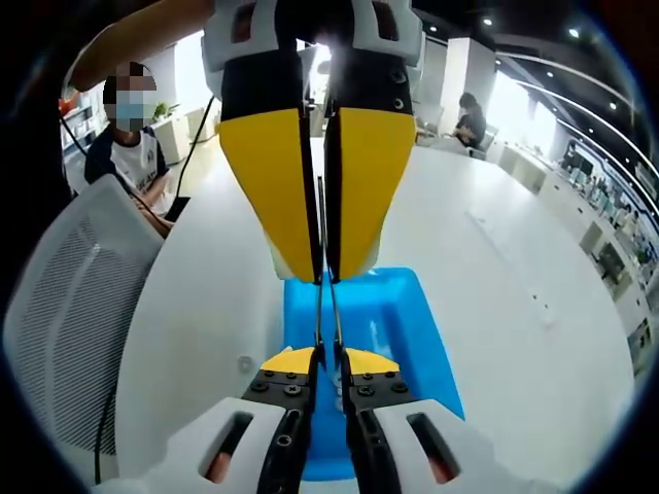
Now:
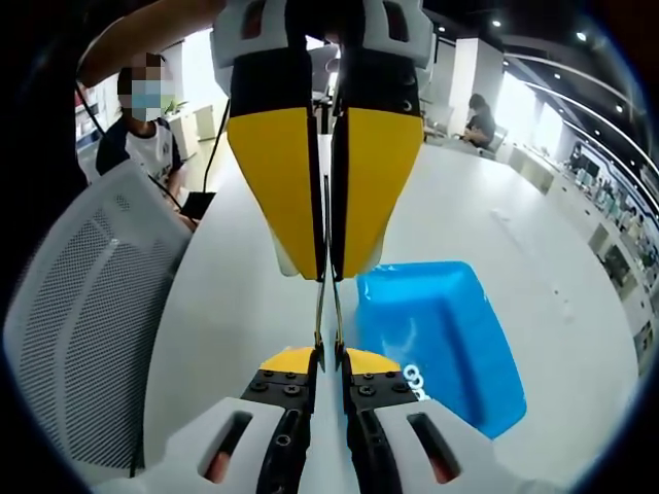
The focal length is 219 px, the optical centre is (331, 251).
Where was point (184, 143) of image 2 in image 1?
[175, 147]
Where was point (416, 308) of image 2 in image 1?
[359, 314]
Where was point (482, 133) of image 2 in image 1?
[472, 132]
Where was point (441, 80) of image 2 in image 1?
[430, 81]
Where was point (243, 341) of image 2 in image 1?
[195, 339]
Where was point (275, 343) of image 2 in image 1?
[220, 342]
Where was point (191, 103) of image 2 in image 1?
[182, 106]
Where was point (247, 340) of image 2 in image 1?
[198, 338]
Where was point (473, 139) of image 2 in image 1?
[462, 138]
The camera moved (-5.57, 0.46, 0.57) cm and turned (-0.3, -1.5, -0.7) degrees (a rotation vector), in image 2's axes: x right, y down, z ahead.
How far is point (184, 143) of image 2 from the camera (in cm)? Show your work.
In image 1: (175, 147)
Lens distortion: too large to triangulate
Estimated depth ≈ 227.9 cm
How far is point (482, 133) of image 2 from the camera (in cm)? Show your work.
In image 1: (472, 132)
Lens distortion: too large to triangulate
Estimated depth ≈ 153.9 cm
